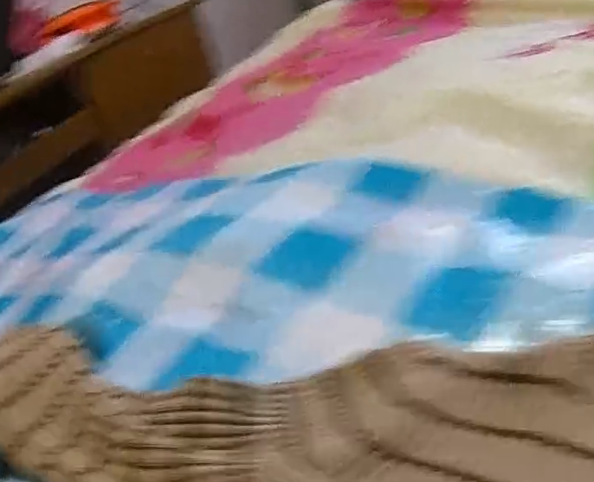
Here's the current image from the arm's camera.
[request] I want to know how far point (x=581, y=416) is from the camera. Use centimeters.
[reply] Roughly 25.0 centimeters.
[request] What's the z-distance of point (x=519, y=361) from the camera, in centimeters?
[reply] That's 28.6 centimeters.
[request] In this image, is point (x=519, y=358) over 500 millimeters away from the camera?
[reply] No
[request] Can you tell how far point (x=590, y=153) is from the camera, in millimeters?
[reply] It's about 457 millimeters away.
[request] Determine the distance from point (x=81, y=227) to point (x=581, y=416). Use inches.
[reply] My estimate is 22.5 inches.
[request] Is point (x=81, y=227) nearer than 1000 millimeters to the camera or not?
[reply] Yes
